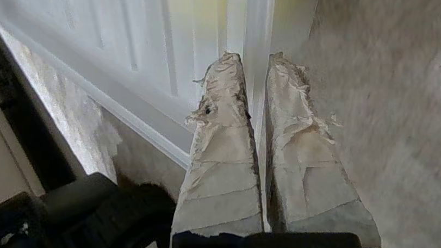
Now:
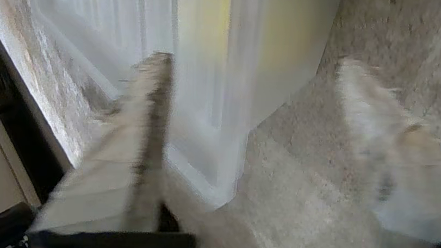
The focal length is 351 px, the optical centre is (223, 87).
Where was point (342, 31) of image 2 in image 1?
out of view
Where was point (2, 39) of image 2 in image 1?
[2, 33]
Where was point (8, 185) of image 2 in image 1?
[12, 176]
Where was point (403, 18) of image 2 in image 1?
out of view
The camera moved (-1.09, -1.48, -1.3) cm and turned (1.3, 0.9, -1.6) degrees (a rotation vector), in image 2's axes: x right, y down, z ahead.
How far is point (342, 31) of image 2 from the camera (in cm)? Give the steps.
Same point in image 1: out of view, so can't triangulate
Depth ≈ 19.2 cm
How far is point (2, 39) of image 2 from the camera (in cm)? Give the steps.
Same point in image 1: (2, 33)
Lens distortion: small
Without the rotation = (2, 33) rotated by (-1.3, -0.9, 1.6) degrees = (-3, 34)
Shift in x = -3 - 2 = -5 px, too small to triangulate
Depth ≈ 117.7 cm
